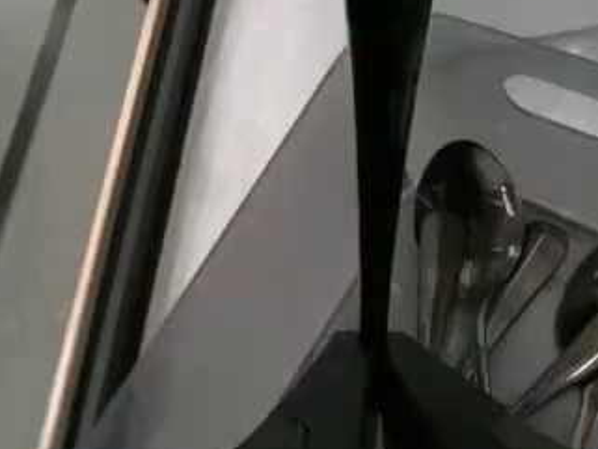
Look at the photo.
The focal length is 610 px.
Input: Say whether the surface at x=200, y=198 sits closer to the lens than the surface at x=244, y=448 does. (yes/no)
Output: No.
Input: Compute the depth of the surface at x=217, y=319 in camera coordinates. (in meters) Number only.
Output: 0.246
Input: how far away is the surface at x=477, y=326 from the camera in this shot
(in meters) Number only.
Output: 0.200
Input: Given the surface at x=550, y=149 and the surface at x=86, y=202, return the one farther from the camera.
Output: surface at x=86, y=202
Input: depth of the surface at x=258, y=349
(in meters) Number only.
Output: 0.235
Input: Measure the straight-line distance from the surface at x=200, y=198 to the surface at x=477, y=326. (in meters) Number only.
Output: 0.136
